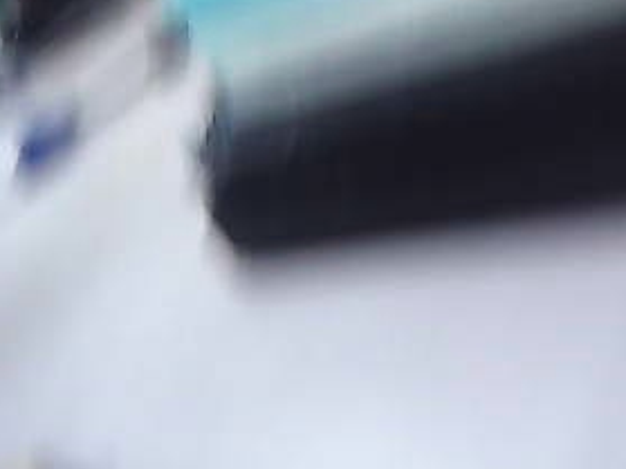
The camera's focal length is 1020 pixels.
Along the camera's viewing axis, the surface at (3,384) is 45.5 cm out.
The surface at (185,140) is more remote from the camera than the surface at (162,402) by 14.0 cm.
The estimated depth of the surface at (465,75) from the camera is 27.6 cm.
